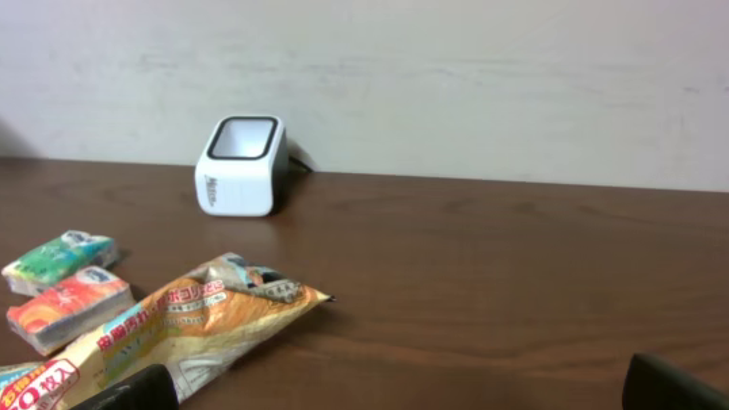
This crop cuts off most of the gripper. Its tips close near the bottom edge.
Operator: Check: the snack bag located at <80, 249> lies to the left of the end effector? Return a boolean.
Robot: True
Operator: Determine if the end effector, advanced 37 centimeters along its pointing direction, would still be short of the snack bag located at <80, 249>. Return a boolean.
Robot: False
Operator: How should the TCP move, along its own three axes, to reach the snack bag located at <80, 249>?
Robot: 28.1 centimeters left; 9.7 centimeters down; 27.8 centimeters forward
